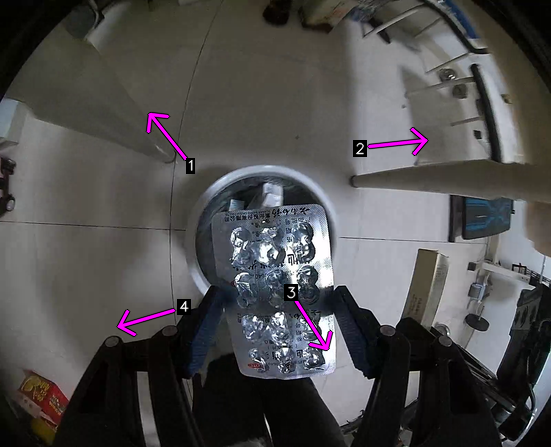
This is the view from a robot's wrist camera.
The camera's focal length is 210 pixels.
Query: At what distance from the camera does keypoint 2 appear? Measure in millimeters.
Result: The z-distance from the camera to keypoint 2 is 707 millimetres.
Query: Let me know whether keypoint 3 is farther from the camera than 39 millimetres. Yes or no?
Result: Yes.
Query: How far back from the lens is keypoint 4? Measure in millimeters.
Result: Keypoint 4 is at a depth of 481 millimetres.
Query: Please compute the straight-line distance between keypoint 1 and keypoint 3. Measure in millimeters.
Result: The direct distance between keypoint 1 and keypoint 3 works out to 624 millimetres.
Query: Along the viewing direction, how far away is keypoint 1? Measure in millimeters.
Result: Keypoint 1 sits 436 millimetres from the camera.
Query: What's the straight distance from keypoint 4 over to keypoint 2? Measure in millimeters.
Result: The distance separating keypoint 4 and keypoint 2 is roughly 1374 millimetres.
